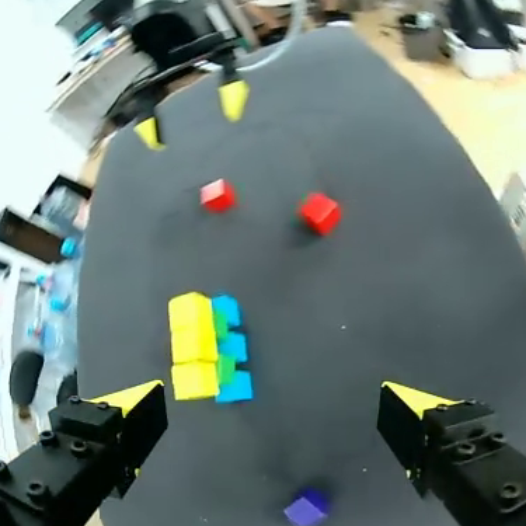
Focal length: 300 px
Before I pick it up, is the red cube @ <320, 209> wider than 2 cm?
yes
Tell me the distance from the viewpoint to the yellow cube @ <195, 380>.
24.1 cm
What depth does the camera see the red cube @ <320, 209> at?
31.4 cm
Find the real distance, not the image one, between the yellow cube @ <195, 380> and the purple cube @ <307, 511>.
17.0 cm
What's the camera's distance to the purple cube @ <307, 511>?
21.7 cm
